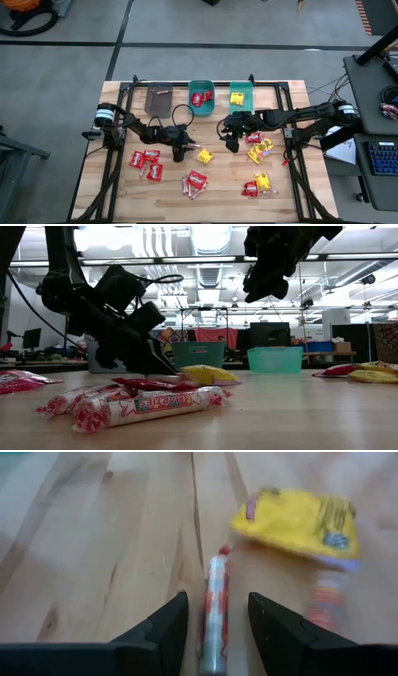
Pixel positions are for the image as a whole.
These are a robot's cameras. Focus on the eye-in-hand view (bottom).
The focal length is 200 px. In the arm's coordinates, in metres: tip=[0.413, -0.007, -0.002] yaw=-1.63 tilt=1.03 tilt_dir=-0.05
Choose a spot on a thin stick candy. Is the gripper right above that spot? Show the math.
Thin stick candy: pixel (213, 610)
Going straight down, the gripper lands at: (219, 600)
Gap right in the image ~ -0.004 m
Gap up in the image ~ -0.010 m
Image right, in the arm's axes = (cos(yaw), sin(yaw)) = (cos(-1.63), sin(-1.63)) = (-0.059, -0.998)
Image up, in the arm's axes = (-sin(yaw), cos(yaw)) = (0.998, -0.059)
Move = gap right * image right + gap up * image up = -0.004 * (-0.059, -0.998) + (-0.010) * (0.998, -0.059) = (-0.010, 0.005) m
New position = tip + move = (0.413, -0.007) + (-0.010, 0.005) = (0.403, -0.002) m
Length of the move = sqrt((-0.010)**2 + 0.005**2) = 0.011 m
Lined up (within 0.02 m)? 0.011 < 0.02, so yes
